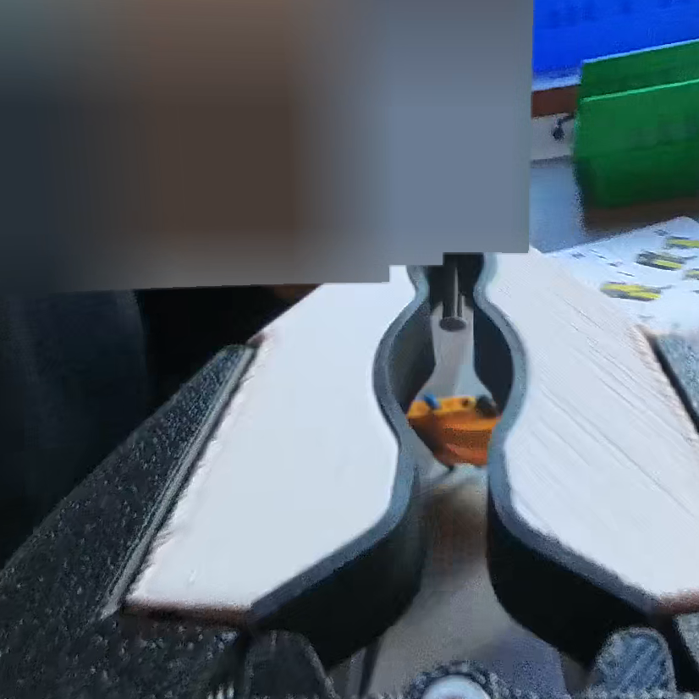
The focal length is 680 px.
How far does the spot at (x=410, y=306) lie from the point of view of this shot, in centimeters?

10.3 cm

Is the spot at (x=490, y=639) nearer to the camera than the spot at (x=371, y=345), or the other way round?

the spot at (x=371, y=345)

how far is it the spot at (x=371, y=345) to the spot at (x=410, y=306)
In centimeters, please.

1.1 cm

